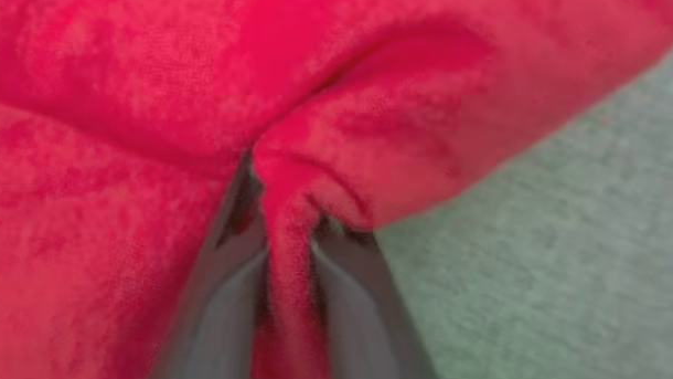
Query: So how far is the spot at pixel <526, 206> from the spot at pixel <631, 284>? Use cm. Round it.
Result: 2 centimetres
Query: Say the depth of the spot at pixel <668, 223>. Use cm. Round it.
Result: 10 centimetres
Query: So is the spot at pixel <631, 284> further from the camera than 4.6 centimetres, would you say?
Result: Yes
